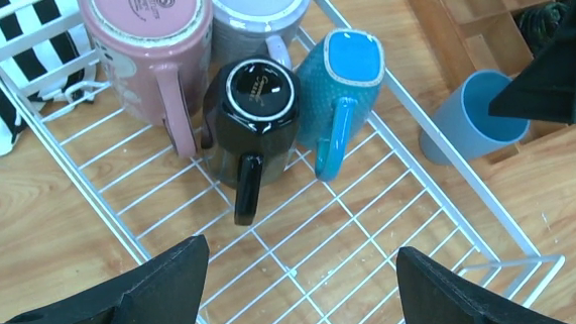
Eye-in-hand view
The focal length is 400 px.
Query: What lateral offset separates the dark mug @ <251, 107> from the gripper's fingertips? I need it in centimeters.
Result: 3.7 cm to the left
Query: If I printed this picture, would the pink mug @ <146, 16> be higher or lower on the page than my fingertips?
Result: higher
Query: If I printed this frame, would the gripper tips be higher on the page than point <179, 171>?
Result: no
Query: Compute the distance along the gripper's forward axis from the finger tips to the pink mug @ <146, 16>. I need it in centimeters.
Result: 17.5 cm
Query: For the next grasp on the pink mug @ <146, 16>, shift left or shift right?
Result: left
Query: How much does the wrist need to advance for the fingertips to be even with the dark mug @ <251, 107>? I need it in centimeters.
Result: 13.6 cm
